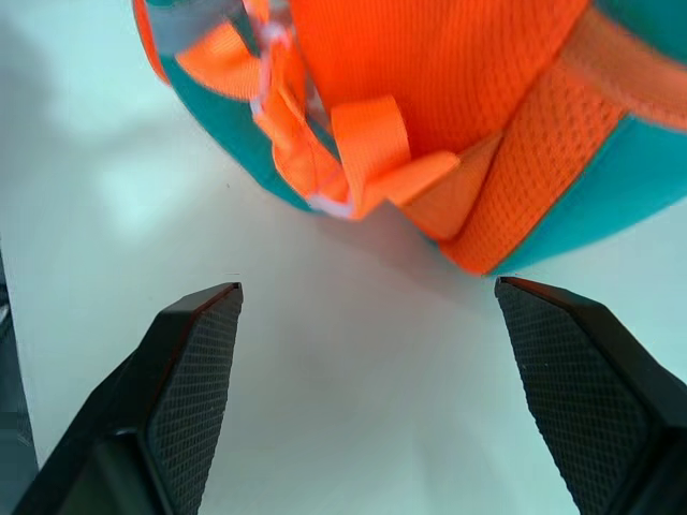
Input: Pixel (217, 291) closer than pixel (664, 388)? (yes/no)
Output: No.
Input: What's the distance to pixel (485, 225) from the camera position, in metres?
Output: 0.124
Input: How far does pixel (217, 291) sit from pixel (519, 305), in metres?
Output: 0.067
